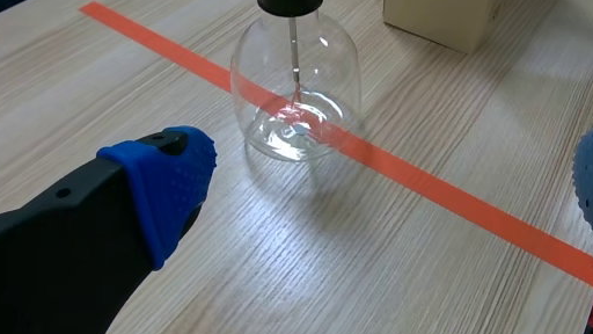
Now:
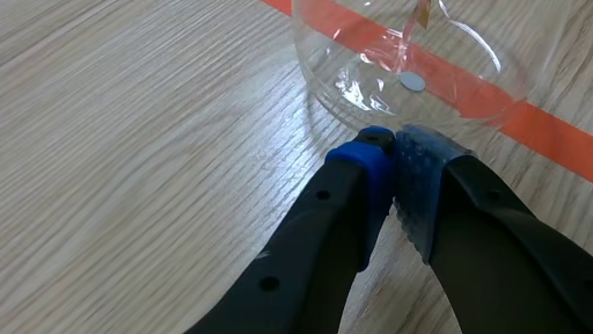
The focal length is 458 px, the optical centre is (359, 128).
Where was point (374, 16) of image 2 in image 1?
[283, 94]
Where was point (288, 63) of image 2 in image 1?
[235, 122]
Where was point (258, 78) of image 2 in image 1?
[219, 131]
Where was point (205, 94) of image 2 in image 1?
hidden
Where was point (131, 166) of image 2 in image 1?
hidden
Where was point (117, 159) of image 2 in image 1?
hidden
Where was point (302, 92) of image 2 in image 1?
[242, 137]
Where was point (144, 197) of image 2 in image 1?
hidden
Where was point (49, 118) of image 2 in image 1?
hidden
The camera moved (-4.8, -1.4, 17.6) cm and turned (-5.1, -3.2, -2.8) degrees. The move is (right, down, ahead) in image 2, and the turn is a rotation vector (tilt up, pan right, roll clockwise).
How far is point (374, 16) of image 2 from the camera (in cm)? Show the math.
In image 1: (283, 94)
Lens distortion: small
Corrected for the turn = (283, 94) rotated by (5.1, 3.2, 2.8) degrees = (311, 50)
Disparity in x = 311 − 374 = -63 px
Pixels from centre = 311 − 359 = -48 px
Depth = (focal length × move right − pixels from centre × move ahead) ÷ disparity = (458 × (-4.8) − (-48) × 17.6) ÷ (-63) = (-2198.4 − (-844.8)) ÷ (-63) = -1353.6 ÷ (-63) = 21.5 cm
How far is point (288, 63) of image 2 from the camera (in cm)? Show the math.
In image 1: (235, 122)
Lens distortion: small
Corrected for the turn = (235, 122) rotated by (5.1, 3.2, 2.8) degrees = (263, 76)
Disparity in x = 263 − 288 = -25 px
Pixels from centre = 263 − 359 = -96 px
Depth = (focal length × move right − pixels from centre × move ahead) ÷ disparity = (458 × (-4.8) − (-96) × 17.6) ÷ (-25) = (-2198.4 − (-1689.6)) ÷ (-25) = -508.8 ÷ (-25) = 20.4 cm
